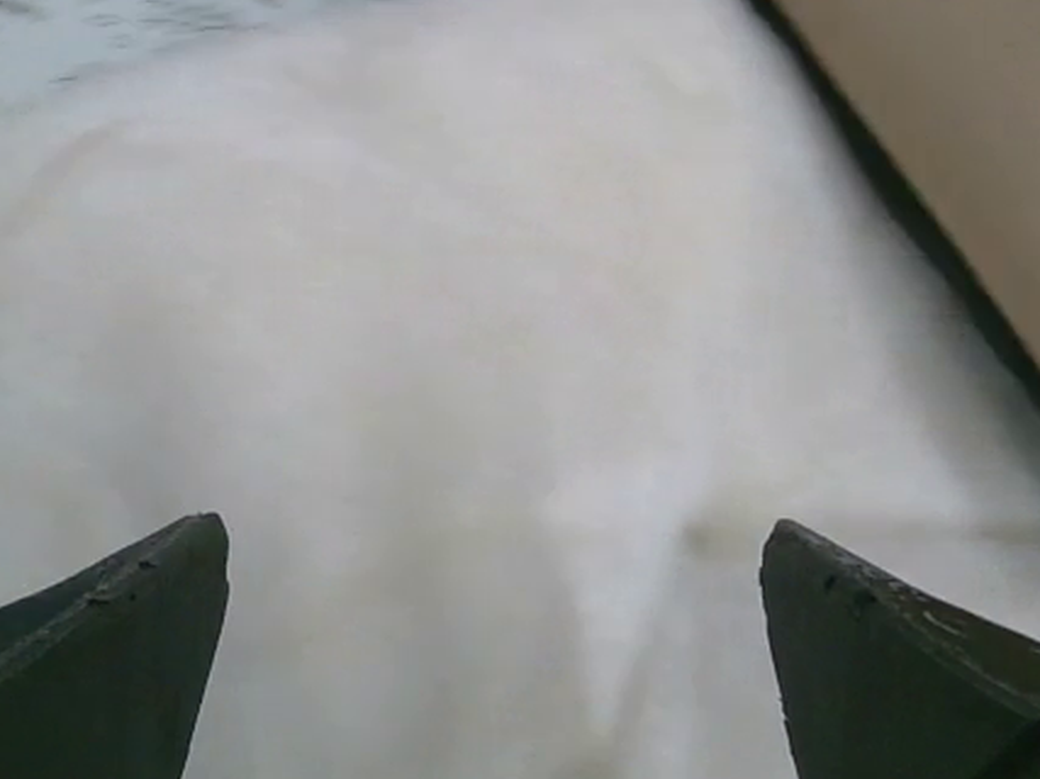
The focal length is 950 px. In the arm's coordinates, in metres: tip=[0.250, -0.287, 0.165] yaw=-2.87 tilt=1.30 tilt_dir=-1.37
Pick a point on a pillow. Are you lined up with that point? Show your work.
Pillow: at (1036, 8)
Going straight down, the gripper lands at: (424, 615)
Offset right in the picture ≈ 0.143 m
Offset up in the picture ≈ 0.154 m
Picture right, in the arm's axes = (cos(yaw), sin(yaw)) = (cos(-2.87), sin(-2.87)) = (-0.963, -0.268)
Picture up, in the arm's axes = (-sin(yaw), cos(yaw)) = (0.268, -0.963)
Move = offset right × picture right + offset up × picture up = 0.143 × (-0.963, -0.268) + 0.154 × (0.268, -0.963) = (-0.096, -0.187) m
New position = tip + move = (0.250, -0.287) + (-0.096, -0.187) = (0.154, -0.474) m
Length of the move = √((-0.096)² + (-0.187)²) = 0.210 m
Lined up (within 0.02 m)? 0.210 ≥ 0.02, so no
